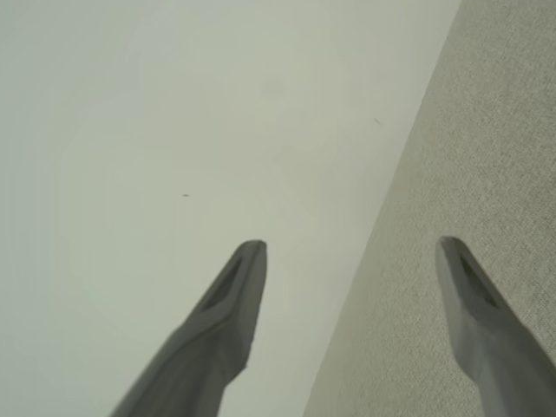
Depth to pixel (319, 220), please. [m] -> 0.701 metres
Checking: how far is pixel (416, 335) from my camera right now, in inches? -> 11.0 inches
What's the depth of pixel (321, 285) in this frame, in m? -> 0.773 metres
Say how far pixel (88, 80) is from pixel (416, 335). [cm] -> 54.9 centimetres
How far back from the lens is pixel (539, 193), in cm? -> 18.5 centimetres
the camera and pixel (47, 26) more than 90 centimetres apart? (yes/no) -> No
